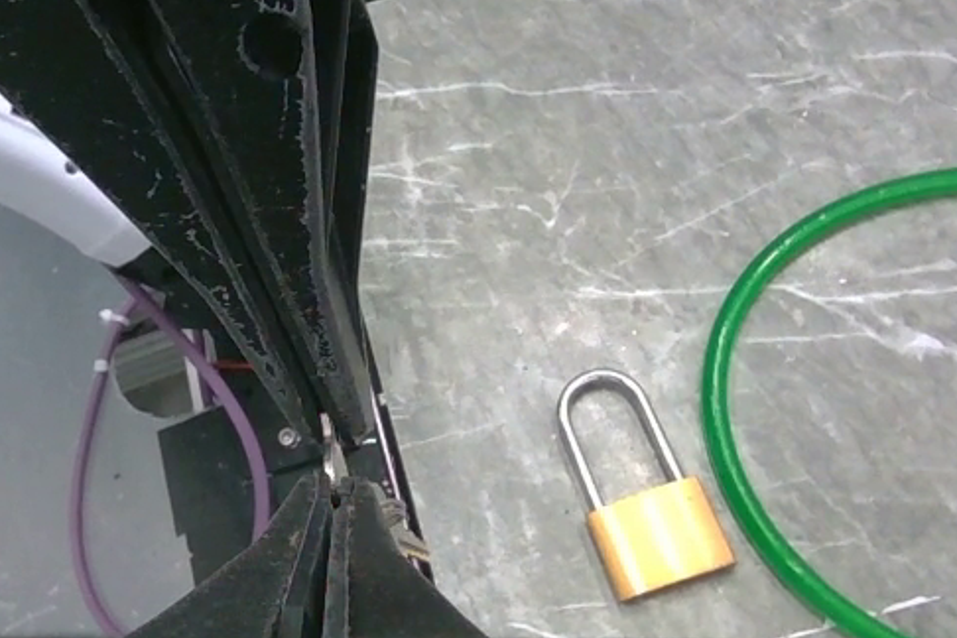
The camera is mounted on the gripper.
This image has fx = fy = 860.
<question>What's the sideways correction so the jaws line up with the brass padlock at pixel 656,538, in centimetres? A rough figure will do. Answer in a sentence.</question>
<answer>The arm's lateral step to align the jaws with the brass padlock at pixel 656,538 is 14 cm right.</answer>
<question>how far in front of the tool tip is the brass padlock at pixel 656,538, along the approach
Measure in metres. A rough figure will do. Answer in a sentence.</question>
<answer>The remaining forward travel before the fingers are even with the brass padlock at pixel 656,538 is 0.12 m.</answer>
